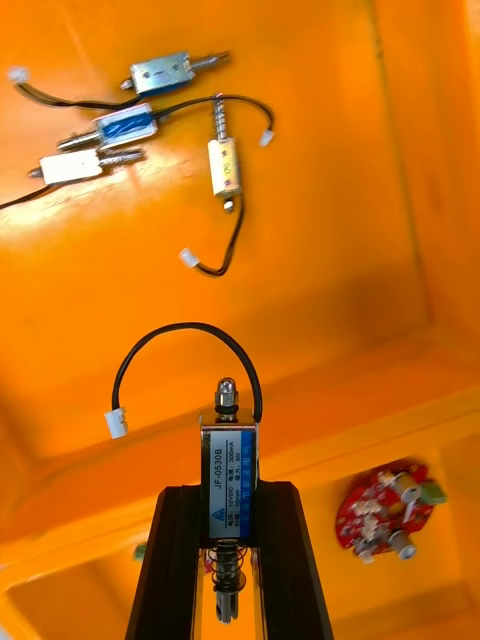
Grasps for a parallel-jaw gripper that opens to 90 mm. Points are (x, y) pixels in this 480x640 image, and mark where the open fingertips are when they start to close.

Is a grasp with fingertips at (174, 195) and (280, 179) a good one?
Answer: Yes

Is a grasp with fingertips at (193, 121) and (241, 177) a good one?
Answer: No

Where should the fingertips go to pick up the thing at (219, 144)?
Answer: [[189, 155], [256, 155]]

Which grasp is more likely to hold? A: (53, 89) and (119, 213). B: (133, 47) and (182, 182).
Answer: A

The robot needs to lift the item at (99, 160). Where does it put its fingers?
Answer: [[71, 100], [114, 197]]

